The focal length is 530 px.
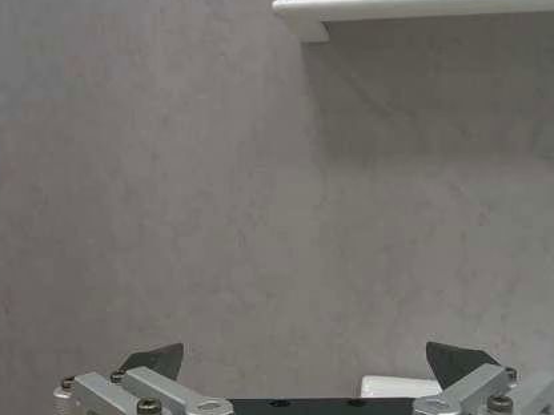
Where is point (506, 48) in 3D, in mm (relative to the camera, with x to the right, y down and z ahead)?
(227, -157, 521)

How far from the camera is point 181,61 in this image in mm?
587

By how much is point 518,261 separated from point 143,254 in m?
0.42

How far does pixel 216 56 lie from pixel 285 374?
1.209 ft

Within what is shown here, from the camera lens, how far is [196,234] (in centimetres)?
60.7

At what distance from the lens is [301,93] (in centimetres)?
56.7

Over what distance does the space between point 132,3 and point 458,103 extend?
0.37 meters

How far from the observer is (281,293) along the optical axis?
23.35 inches

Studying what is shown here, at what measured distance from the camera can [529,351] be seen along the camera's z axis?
54.2 centimetres

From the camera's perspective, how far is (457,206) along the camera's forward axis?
54.5cm

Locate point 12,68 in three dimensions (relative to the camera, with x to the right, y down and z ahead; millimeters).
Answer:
(-303, -159, 604)

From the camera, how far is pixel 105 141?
23.90 inches

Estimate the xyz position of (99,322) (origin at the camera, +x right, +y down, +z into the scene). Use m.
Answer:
(-0.219, 0.142, 0.638)

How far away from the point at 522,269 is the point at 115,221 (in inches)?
17.98

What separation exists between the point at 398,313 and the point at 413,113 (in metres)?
0.21

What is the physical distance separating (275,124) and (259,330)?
0.24m

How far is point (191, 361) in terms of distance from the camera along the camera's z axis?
0.63 meters

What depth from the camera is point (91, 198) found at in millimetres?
616
